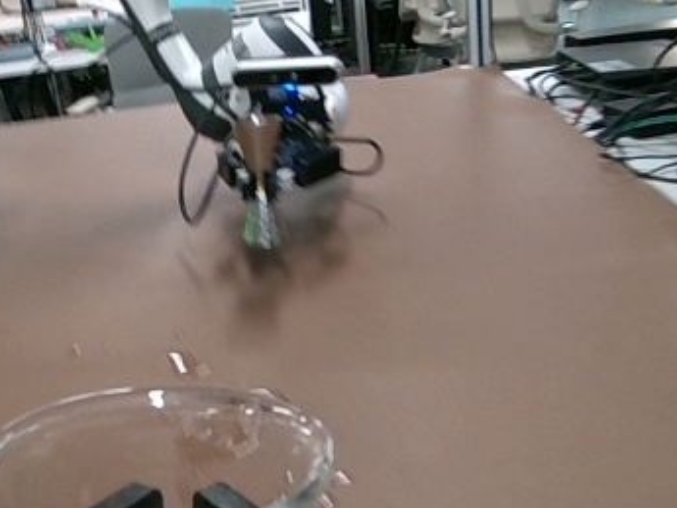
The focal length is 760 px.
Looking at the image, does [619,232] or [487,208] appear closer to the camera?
[619,232]

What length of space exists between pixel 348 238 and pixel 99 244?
0.295 meters

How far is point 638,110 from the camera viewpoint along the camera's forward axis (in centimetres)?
106.7

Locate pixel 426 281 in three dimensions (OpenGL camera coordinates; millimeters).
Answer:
(78, -24, -717)

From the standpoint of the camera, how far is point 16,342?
0.665 m

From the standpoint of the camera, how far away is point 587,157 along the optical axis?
996 mm

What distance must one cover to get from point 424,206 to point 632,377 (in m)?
0.381

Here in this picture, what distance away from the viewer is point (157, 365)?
0.613 meters

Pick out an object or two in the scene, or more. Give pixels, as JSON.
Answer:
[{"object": "clear glass beaker", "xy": [142, 477]}]

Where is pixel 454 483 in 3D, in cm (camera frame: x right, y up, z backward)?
(6.7, -13.6, -47.0)

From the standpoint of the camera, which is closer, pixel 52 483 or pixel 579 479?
pixel 52 483

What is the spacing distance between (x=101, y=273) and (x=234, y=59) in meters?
0.276

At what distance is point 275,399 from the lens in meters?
0.529

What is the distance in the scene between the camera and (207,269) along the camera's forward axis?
2.557ft

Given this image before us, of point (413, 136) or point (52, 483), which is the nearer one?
point (52, 483)

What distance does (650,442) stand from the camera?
494mm

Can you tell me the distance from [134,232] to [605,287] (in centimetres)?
52.6

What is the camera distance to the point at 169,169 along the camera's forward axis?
1137mm
